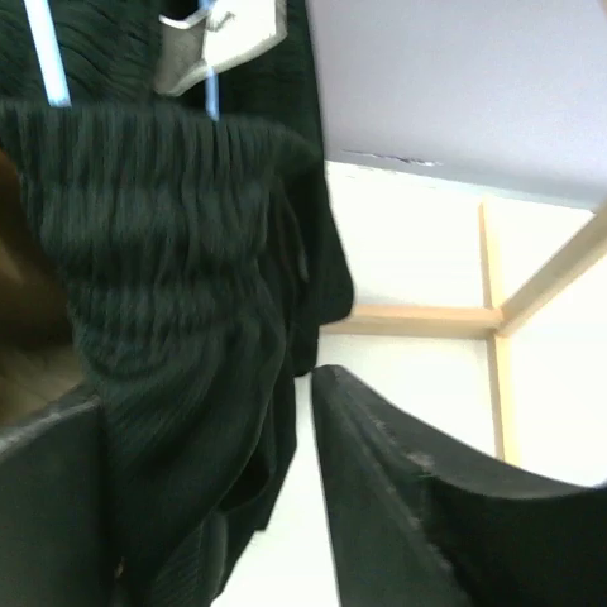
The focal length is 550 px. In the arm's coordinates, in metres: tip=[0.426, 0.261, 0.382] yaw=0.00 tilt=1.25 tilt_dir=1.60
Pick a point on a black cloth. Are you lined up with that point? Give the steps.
Black cloth: at (177, 199)
Where the gripper would land if lowered straight down: (225, 368)
Error right in the picture ≈ -0.001 m
Error up in the picture ≈ 0.015 m
Picture right, in the arm's axes = (cos(yaw), sin(yaw)) = (cos(0.00), sin(0.00)) = (1.000, 0.000)
Picture up, in the arm's axes = (-sin(yaw), cos(yaw)) = (0.000, 1.000)
Move = error right × picture right + error up × picture up = -0.001 × (1.000, 0.000) + 0.015 × (0.000, 1.000) = (-0.001, 0.015) m
Target = tip + move = (0.426, 0.261) + (-0.001, 0.015) = (0.425, 0.276) m
Distance to move = √((-0.001)² + 0.015²) = 0.015 m
Lined up (within 0.02 m)? 0.015 < 0.02, so yes
